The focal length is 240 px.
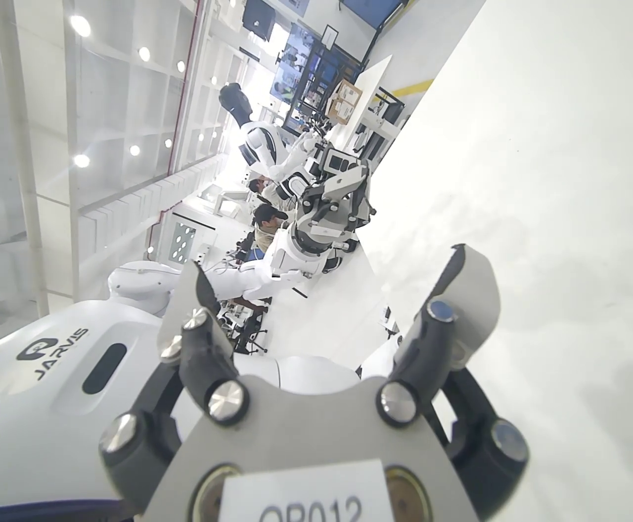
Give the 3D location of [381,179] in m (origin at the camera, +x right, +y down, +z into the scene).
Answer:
(0.158, -0.183, 0.585)

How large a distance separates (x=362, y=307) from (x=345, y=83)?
1.61 meters

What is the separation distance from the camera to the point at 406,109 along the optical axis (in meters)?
2.12

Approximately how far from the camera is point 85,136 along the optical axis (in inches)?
127.39

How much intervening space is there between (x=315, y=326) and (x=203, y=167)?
4911 millimetres

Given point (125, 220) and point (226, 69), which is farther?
point (226, 69)

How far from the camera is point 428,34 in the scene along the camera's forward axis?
2.17 m

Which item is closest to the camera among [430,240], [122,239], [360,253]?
[430,240]

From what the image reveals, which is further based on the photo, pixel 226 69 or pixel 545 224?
pixel 226 69

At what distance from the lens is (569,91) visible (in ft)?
0.79

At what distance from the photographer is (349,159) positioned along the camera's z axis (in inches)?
12.67

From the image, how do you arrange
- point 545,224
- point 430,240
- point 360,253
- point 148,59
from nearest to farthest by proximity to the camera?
1. point 545,224
2. point 430,240
3. point 360,253
4. point 148,59

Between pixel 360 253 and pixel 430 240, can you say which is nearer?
pixel 430 240

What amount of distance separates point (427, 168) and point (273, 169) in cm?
128.7

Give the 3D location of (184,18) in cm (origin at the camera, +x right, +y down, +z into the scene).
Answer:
(-250.5, -420.5, 396.6)

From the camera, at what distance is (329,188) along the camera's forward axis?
0.23m

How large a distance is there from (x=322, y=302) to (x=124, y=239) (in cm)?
429.1

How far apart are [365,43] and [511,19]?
15.782ft

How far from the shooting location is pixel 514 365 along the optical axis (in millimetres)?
199

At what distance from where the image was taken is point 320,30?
3732mm

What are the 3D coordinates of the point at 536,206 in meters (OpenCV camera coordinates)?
(0.224, -0.045, 0.232)

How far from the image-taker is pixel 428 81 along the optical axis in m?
1.89

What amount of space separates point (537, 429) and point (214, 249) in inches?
228.22
